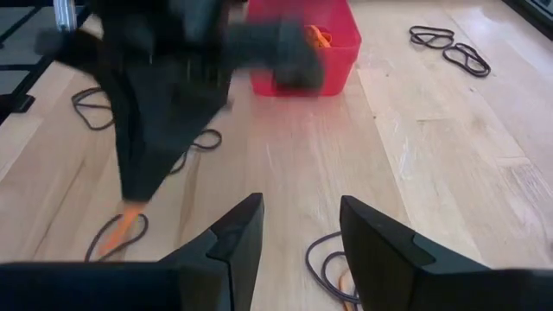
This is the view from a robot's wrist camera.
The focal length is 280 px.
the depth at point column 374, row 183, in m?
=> 0.261 meters
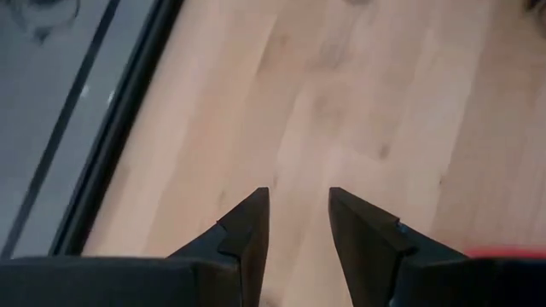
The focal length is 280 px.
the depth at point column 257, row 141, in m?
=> 0.260 meters
